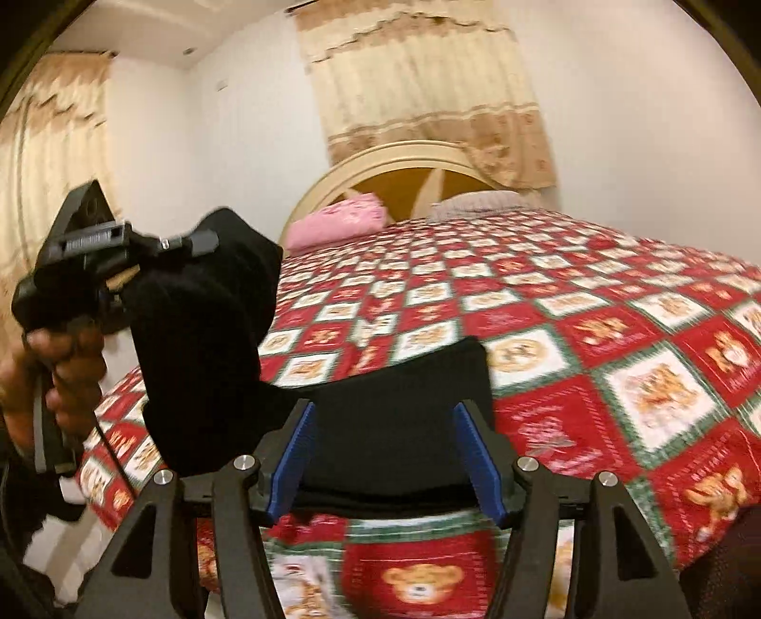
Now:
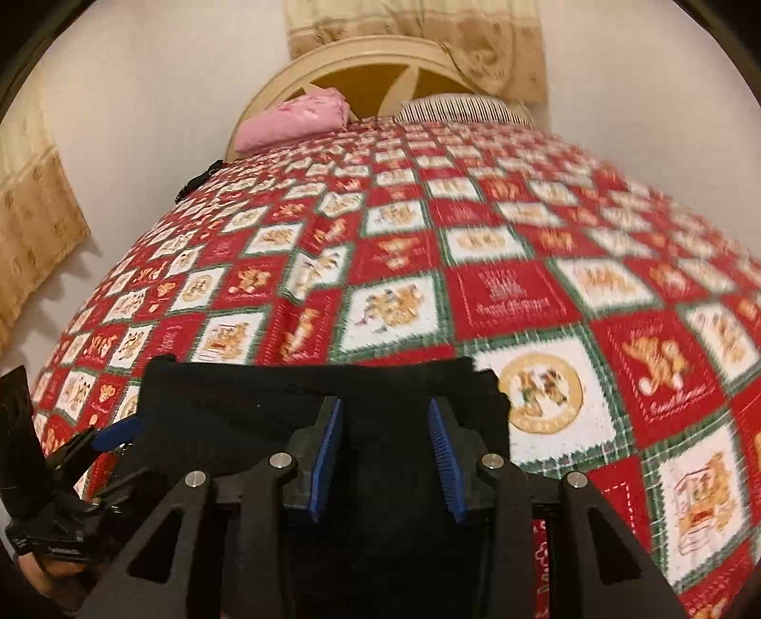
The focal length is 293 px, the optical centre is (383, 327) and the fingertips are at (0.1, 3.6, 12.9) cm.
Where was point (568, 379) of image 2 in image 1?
[536, 346]
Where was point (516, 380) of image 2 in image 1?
[500, 352]
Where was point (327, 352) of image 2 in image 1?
[385, 363]
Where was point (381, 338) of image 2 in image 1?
[420, 350]
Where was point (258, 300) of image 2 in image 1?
[331, 347]
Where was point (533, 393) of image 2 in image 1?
[511, 355]
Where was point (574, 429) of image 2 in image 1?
[538, 366]
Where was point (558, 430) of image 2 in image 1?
[527, 367]
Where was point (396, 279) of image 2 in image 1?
[430, 325]
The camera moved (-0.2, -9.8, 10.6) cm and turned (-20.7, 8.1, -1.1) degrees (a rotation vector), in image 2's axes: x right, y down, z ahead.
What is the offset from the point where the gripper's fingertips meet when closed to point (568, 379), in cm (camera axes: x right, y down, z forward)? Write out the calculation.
Match in image 1: (536, 346)
Lens distortion: large, but it has little effect on this depth
Corrected for the turn = (536, 346) rotated by (20.7, -8.1, 1.1) degrees = (492, 242)
Shift in y = 242 - 379 = -137 px
Pixels from centre = 242 - 327 = -85 px
Depth = (focal length * move down - pixels from centre * move ahead) / shift = (293 * (-9.8) - (-85) * 10.6) / (-137) = (-2871.4 - (-901)) / (-137) = -1970.4 / (-137) = 14.4 cm
Right of the camera ~ 10.8 cm
Down from the camera ~ 3.0 cm
Offset = (right, down, depth) - fingertips = (10.8, 3.0, 14.4) - (0.1, 3.6, 12.9) = (10.7, -0.6, 1.5) cm
Between the fingers? no
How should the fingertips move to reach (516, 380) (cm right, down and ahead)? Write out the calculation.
Match in image 1: (500, 352)
Lens distortion: small
Corrected for the turn = (500, 352) rotated by (20.7, -8.1, 1.1) degrees = (457, 247)
Shift in y = 247 - 380 = -133 px
Pixels from centre = 247 - 327 = -80 px
Depth = (focal length * move down - pixels from centre * move ahead) / shift = (293 * (-9.8) - (-80) * 10.6) / (-133) = (-2871.4 - (-848)) / (-133) = -2023.4 / (-133) = 15.2 cm
Right of the camera ~ 7.5 cm
Down from the camera ~ 3.0 cm
Offset = (right, down, depth) - fingertips = (7.5, 3.0, 15.2) - (0.1, 3.6, 12.9) = (7.4, -0.6, 2.3) cm
Between the fingers? no
